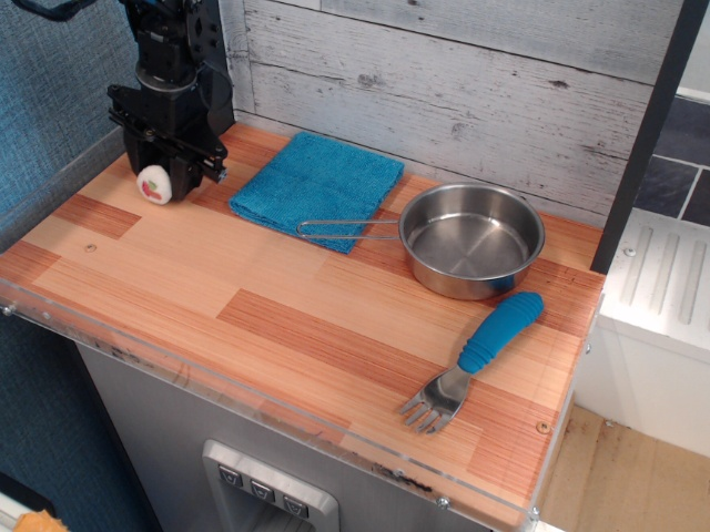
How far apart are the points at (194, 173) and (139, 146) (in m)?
0.049
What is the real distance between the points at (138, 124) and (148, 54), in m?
0.080
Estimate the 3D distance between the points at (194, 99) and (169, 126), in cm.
2.7
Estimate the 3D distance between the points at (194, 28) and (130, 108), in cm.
10.7
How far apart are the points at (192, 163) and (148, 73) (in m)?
0.072
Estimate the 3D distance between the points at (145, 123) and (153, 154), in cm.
5.6
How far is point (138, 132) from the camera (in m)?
0.500
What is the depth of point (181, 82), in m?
0.446
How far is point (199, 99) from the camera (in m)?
0.484
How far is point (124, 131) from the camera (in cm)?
49.9
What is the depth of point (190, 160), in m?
0.492
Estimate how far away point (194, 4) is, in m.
0.396
